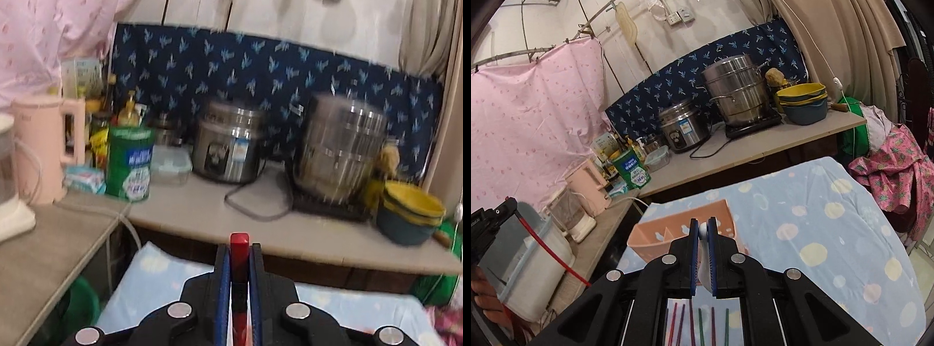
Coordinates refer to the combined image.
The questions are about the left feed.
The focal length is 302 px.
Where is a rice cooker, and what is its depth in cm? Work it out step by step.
Position in the image: (231, 144)
Edge pixels: (222, 182), (234, 103)
Size in pixels = √((234 − 222)² + (182 − 103)²) = 80 px
True size ≈ 25.9 cm
Depth = focal length × true size ÷ size in pixels = 302 × 25.9 ÷ 80 = 97.8 cm
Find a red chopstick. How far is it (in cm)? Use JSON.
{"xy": [239, 326], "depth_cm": 11.5}
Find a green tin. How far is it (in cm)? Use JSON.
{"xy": [131, 164], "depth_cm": 72.4}
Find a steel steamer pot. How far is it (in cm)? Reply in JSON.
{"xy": [341, 149], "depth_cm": 85.1}
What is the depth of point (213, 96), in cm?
120.0
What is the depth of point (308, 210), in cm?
92.8
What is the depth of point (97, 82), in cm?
111.0
